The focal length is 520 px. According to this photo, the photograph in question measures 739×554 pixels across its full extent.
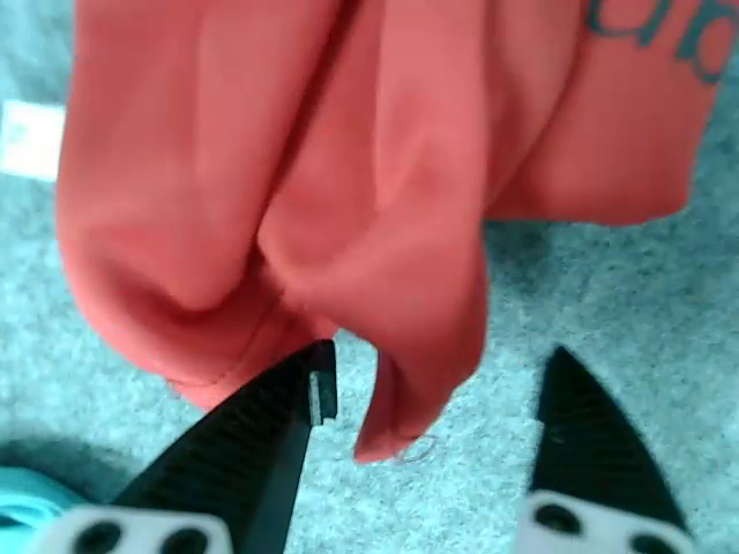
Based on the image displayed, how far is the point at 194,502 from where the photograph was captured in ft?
0.265

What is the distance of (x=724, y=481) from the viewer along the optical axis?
148 millimetres

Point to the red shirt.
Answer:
(381, 221)

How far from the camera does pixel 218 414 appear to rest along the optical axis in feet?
0.327

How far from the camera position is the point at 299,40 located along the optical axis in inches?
3.46

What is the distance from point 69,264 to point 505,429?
0.115 m

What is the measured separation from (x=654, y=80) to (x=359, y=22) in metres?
0.051

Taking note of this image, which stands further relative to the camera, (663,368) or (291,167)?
(663,368)

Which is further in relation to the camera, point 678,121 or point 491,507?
point 491,507

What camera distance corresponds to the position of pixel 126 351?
0.105 m

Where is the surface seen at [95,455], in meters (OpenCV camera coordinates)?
(-0.079, 0.056, 0.159)

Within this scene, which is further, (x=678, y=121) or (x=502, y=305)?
(x=502, y=305)

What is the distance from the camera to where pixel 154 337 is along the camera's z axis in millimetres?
104

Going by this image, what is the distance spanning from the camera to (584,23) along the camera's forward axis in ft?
0.284

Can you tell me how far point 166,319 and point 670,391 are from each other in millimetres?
126

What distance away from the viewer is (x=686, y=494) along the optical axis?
15.0 cm

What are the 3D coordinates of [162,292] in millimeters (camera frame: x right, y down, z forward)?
(-38, 4, 104)

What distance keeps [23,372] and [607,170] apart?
15.6 cm
